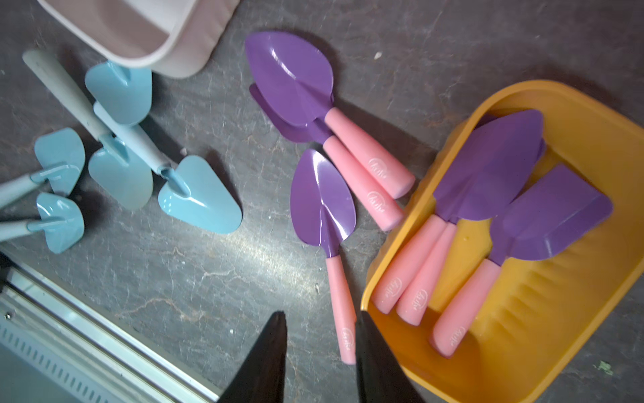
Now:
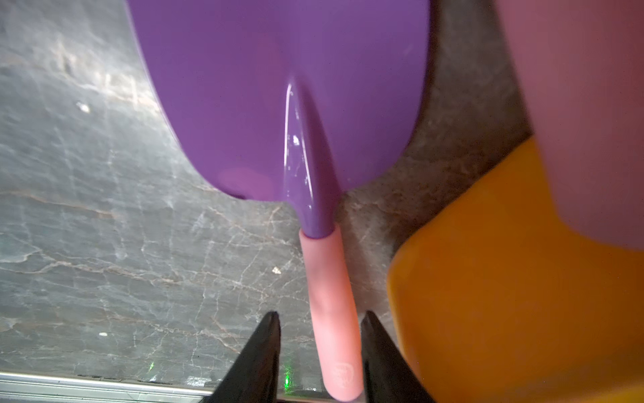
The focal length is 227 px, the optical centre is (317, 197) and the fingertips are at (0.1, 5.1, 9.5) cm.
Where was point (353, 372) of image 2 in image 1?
[351, 336]
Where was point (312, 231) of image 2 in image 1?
[328, 254]
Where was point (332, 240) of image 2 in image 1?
[336, 258]
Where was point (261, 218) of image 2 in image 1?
[311, 255]
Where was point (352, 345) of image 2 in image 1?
[350, 315]
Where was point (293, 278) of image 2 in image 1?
[325, 293]
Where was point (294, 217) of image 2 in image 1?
[323, 254]
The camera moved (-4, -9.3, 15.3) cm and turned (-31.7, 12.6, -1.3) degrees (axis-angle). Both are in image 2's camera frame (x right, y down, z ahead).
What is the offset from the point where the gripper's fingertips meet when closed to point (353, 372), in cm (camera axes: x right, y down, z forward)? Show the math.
Match in image 1: (351, 336)
Lens distortion: small
Without the rotation = (351, 336) rotated by (31.7, -12.6, 1.3) degrees = (297, 195)
Disparity in y = 195 - 372 = -177 px
Pixels from centre = 195 - 197 = -2 px
Depth = (focal length * move down - pixels from centre * move ahead) / disparity = (227 * (-9.3) - (-2) * 15.3) / (-177) = (-2111.1 - (-30.6)) / (-177) = -2080.5 / (-177) = 11.8 cm
Right of the camera ≈ 1.8 cm
Down from the camera ≈ 8.5 cm
Offset = (right, down, depth) - fingertips = (1.8, 8.5, 11.8) - (0.1, 5.1, 9.5) = (1.7, 3.4, 2.3) cm
Would closing now pinch that exact spot? no
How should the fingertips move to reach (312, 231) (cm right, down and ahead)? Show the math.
Match in image 1: (328, 254)
Lens distortion: small
Without the rotation = (328, 254) rotated by (31.7, -12.6, 1.3) degrees = (276, 124)
Disparity in y = 124 - 231 = -107 px
Pixels from centre = 124 - 197 = -73 px
Depth = (focal length * move down - pixels from centre * move ahead) / disparity = (227 * (-9.3) - (-73) * 15.3) / (-107) = (-2111.1 - (-1116.9)) / (-107) = -994.2 / (-107) = 9.3 cm
Right of the camera = (x - centre x) * depth / focal length = (312 - 317) * 9.3 / 227 = -0.2 cm
Down from the camera = (y - centre y) * depth / focal length = (231 - 197) * 9.3 / 227 = 1.4 cm
Offset = (right, down, depth) - fingertips = (-0.2, 1.4, 9.3) - (0.1, 5.1, 9.5) = (-0.3, -3.7, -0.2) cm
Would closing now pinch that exact spot? no
